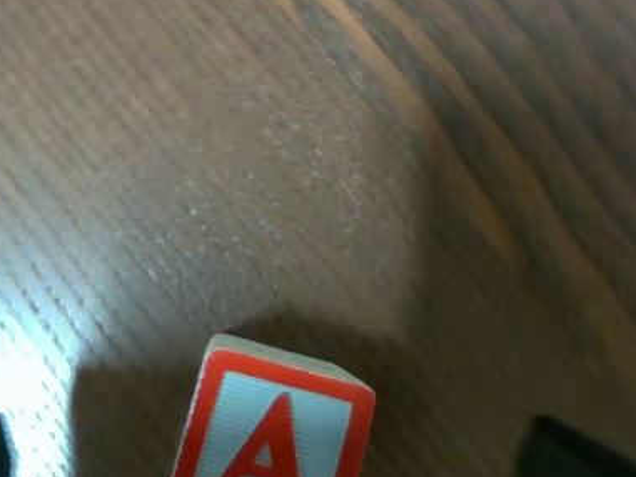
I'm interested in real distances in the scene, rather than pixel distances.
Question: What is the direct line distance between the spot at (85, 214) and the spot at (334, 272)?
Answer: 6 cm

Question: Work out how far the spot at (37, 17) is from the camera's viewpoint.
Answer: 12 cm

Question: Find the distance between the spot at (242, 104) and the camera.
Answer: 13 cm

